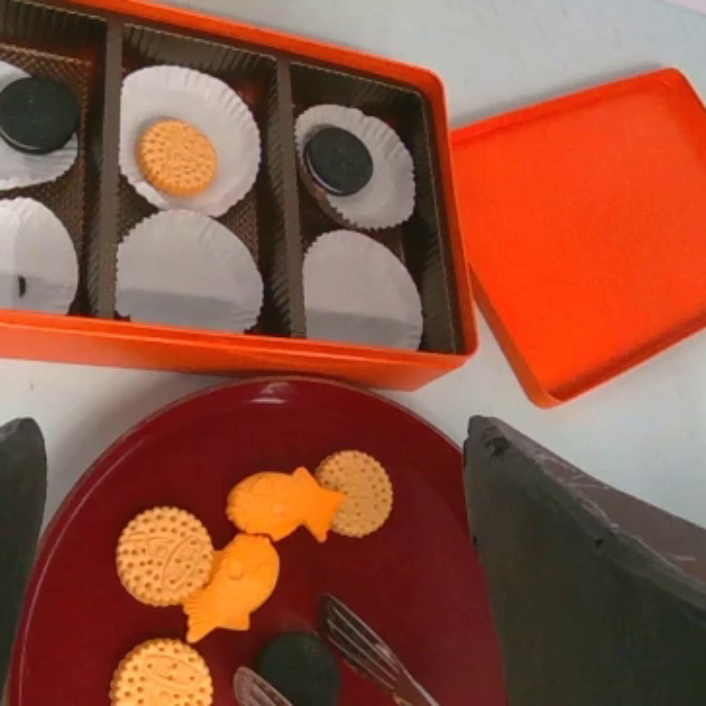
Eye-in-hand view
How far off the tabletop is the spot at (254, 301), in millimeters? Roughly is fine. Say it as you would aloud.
twenty-two millimetres
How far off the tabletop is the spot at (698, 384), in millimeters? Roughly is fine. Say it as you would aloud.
zero millimetres
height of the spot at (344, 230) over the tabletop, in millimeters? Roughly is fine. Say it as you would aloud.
twenty-one millimetres
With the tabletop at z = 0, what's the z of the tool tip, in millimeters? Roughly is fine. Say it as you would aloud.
two hundred ninety-two millimetres
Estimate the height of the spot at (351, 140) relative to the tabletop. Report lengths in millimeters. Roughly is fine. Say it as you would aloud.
nineteen millimetres
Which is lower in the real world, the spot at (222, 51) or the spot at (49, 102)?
the spot at (49, 102)
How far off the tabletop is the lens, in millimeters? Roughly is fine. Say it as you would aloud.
four hundred twenty-eight millimetres
